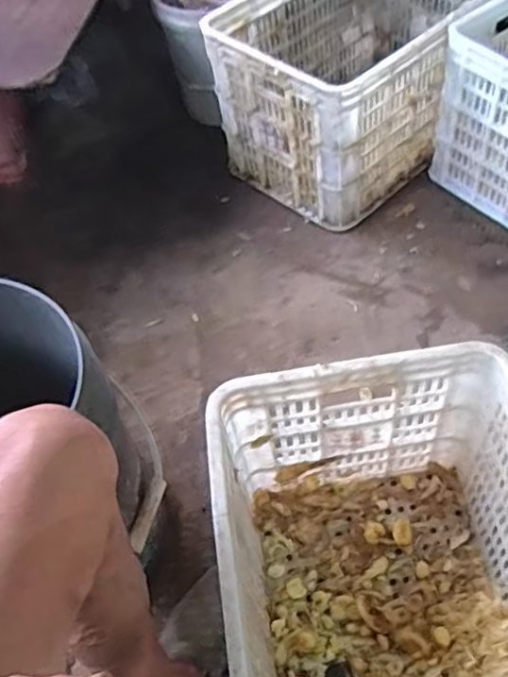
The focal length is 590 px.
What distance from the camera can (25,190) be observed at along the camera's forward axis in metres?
1.474

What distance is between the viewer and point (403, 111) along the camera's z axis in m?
1.235

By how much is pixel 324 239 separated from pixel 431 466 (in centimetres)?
57.3

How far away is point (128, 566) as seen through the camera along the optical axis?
51.3 cm

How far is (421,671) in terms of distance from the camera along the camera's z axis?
2.195ft

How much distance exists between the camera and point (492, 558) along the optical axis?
0.744 metres

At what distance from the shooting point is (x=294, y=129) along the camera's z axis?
3.962 ft

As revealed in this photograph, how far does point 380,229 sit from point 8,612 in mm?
1063

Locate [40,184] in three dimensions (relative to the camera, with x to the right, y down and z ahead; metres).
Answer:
(-0.458, -0.310, 1.482)

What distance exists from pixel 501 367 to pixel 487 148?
69.9cm

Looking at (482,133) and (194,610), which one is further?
(482,133)

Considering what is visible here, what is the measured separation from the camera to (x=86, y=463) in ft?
1.483

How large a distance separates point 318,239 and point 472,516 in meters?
0.674

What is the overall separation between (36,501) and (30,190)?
1178 mm

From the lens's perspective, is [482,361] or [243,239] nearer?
[482,361]

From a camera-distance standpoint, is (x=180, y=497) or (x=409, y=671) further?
(x=180, y=497)

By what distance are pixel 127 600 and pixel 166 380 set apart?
1.908ft

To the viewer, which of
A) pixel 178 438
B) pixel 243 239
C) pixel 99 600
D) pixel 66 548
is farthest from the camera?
pixel 243 239

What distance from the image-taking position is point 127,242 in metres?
1.326

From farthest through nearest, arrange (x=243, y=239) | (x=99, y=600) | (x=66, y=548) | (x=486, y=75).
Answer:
(x=243, y=239)
(x=486, y=75)
(x=99, y=600)
(x=66, y=548)

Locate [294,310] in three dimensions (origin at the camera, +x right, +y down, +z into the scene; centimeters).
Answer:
(8.2, -4.0, 115.3)

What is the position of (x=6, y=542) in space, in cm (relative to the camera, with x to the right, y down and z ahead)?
(-16.8, 14.4, 40.8)

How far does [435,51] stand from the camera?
119.5 centimetres
